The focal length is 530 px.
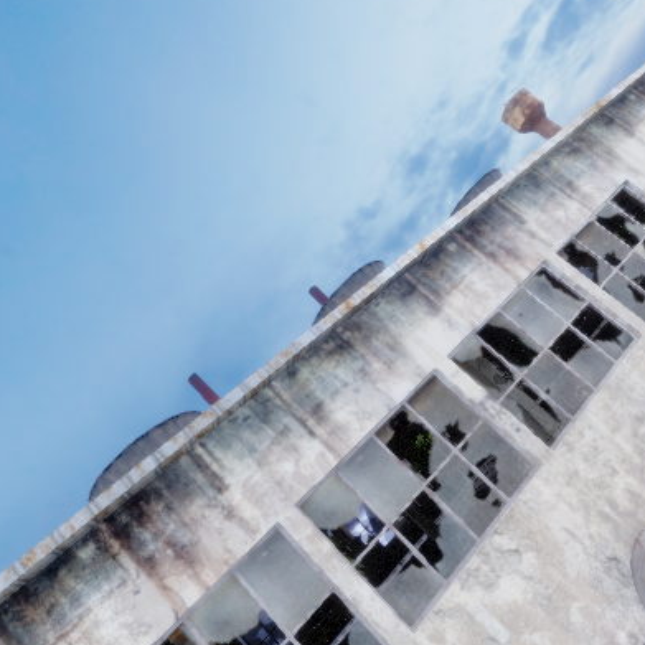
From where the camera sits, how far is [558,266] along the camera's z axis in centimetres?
1180

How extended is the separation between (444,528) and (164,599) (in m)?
21.4

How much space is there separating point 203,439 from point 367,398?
2.96 m

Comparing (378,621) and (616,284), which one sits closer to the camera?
(378,621)

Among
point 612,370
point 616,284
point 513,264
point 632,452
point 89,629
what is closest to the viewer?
point 89,629

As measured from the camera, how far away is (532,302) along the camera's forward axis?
99.6 ft

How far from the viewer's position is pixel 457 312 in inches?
428

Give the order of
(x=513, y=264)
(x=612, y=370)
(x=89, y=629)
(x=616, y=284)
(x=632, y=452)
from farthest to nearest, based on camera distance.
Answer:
(x=616, y=284)
(x=513, y=264)
(x=612, y=370)
(x=632, y=452)
(x=89, y=629)

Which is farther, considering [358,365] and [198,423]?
[358,365]

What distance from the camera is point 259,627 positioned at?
77109 mm

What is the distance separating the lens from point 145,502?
8435 mm

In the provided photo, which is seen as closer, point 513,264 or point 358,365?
point 358,365

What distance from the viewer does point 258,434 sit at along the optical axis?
30.0 ft

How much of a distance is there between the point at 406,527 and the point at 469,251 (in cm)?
1874

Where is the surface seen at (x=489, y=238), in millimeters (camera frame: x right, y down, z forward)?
(3873, -1924, 12005)

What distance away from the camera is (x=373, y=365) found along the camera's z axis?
1005 cm

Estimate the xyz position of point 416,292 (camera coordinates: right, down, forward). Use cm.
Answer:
(201, -61, 1101)

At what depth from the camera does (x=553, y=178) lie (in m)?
13.3

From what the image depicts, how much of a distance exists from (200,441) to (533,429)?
8596mm

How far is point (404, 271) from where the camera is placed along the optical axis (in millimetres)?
11107

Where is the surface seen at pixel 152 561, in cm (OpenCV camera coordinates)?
(-252, 360, 802)

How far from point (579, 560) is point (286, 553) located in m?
16.0

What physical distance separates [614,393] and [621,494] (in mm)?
2036
